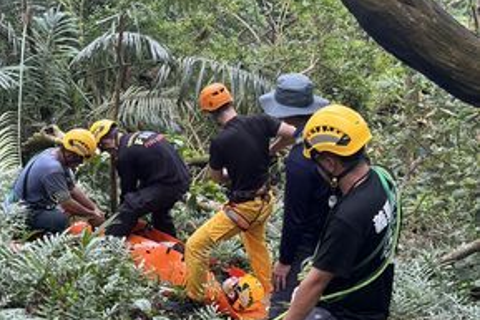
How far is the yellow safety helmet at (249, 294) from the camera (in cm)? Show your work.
Opposite edges: (248, 273), (248, 310)
Physical size ≈ 31.4 cm
Apparent size = 310 - 273 = 37 px
Focal length ≈ 840 px
Depth = focal length × physical size / apparent size = 840 × 31.4 / 37 = 712.9 cm
